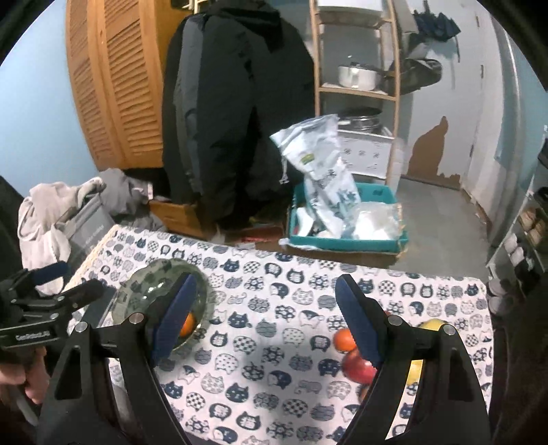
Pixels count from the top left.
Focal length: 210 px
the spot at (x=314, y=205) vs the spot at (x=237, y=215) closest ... The spot at (x=314, y=205)
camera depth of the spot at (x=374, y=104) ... 79.2 cm
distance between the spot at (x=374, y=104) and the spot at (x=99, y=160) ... 153.1 cm
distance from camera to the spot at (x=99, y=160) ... 94.3 cm
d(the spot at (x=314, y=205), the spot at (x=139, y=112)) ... 77.2 cm
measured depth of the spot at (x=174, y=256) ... 51.8 cm
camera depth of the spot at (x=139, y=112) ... 67.1 cm
